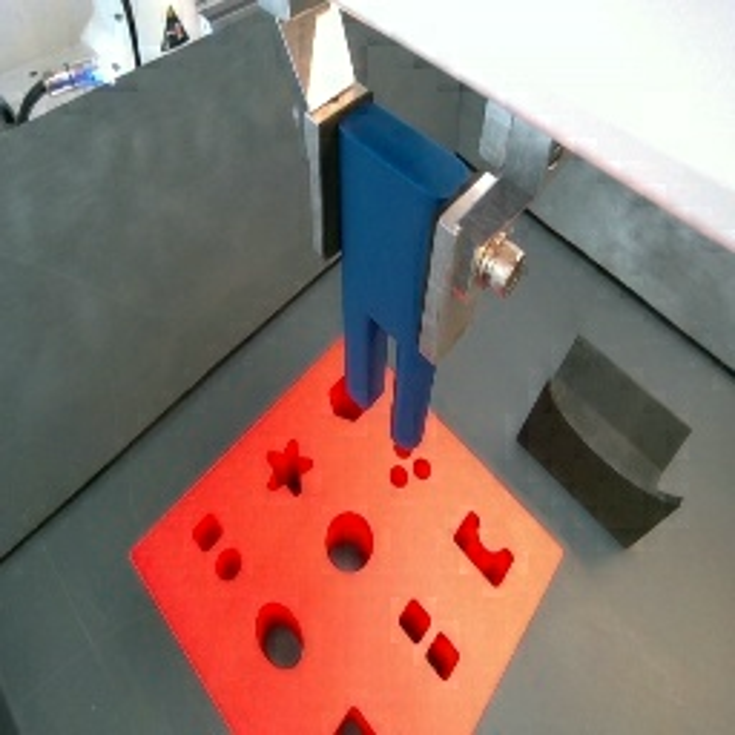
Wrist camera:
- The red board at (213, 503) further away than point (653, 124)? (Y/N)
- Y
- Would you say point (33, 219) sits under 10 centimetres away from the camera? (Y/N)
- N
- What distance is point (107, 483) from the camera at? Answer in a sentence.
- That's 39.3 centimetres.
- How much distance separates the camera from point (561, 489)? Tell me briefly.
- About 42.0 centimetres.
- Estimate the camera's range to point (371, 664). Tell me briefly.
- Looks like 29.7 centimetres.
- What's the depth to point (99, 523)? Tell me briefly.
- Depth: 37.6 centimetres.
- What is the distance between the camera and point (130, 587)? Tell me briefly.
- Roughly 35.5 centimetres from the viewpoint.
